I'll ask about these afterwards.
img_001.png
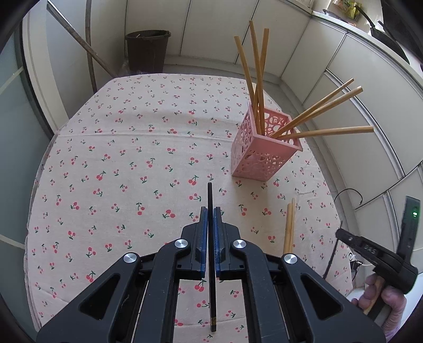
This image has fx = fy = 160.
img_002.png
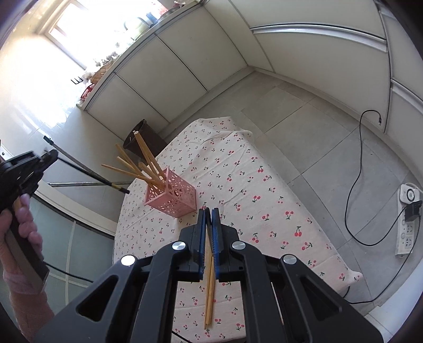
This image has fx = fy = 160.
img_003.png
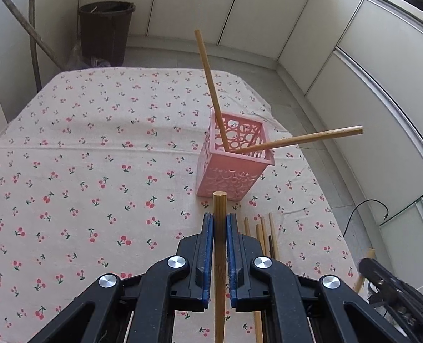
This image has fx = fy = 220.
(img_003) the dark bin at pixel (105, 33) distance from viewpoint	0.680 metres
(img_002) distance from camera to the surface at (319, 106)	0.601 metres
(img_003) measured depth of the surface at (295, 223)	0.328 metres
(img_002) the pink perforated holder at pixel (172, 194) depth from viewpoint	0.332 metres
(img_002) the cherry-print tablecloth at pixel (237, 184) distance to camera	0.346 metres
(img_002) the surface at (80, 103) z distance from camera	0.925 metres
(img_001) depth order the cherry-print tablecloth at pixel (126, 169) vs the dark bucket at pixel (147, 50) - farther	The dark bucket
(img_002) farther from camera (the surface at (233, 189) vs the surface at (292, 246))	The surface at (233, 189)
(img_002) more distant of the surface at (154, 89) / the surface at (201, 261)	The surface at (154, 89)
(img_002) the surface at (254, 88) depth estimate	0.990 metres
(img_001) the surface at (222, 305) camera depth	0.161 metres
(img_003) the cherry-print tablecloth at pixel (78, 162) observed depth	0.286 metres
